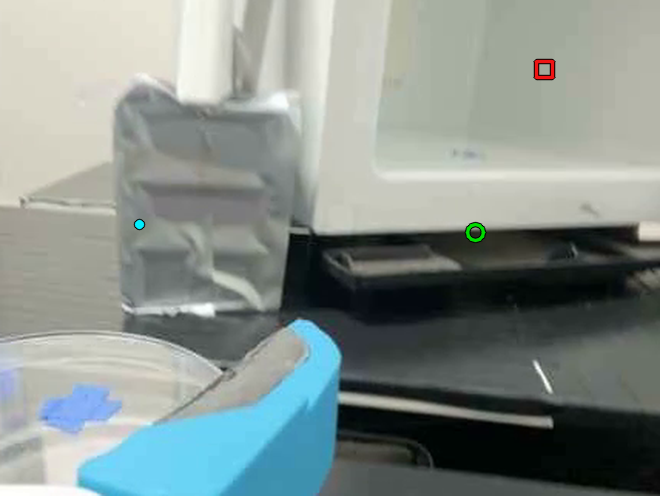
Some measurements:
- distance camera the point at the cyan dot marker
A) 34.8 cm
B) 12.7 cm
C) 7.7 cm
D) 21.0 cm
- A) 34.8 cm
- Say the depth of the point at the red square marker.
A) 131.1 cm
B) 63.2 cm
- B) 63.2 cm
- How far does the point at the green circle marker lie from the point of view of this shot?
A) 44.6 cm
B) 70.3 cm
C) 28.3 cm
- A) 44.6 cm
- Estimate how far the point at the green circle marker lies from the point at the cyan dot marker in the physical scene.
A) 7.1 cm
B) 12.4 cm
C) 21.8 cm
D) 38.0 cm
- C) 21.8 cm
